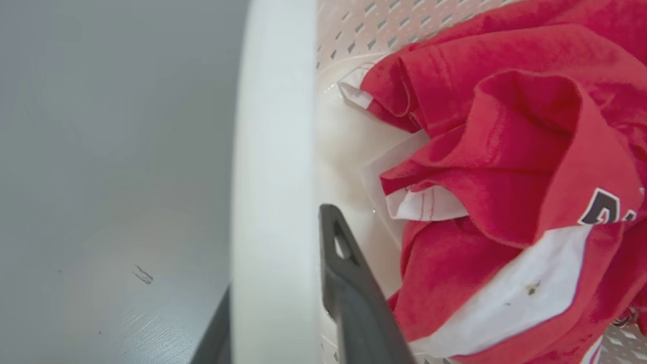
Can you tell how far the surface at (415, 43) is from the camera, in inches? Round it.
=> Its depth is about 7 in.
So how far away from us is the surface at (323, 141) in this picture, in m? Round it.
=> The depth is 0.17 m.
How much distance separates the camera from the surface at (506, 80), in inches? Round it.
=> Around 5 in.
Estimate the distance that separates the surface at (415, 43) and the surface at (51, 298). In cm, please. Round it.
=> About 23 cm, straight-line.
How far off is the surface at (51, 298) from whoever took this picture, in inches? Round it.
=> I'd estimate 7 in.
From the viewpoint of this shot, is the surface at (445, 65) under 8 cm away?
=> No
